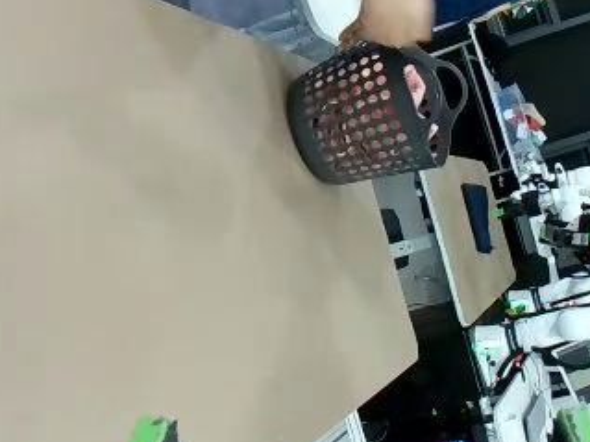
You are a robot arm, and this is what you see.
Query: Can you tell if the spot at pixel column 82, row 85 is closer to the camera than the basket at pixel column 368, row 117?
A) Yes B) No
Result: A) Yes
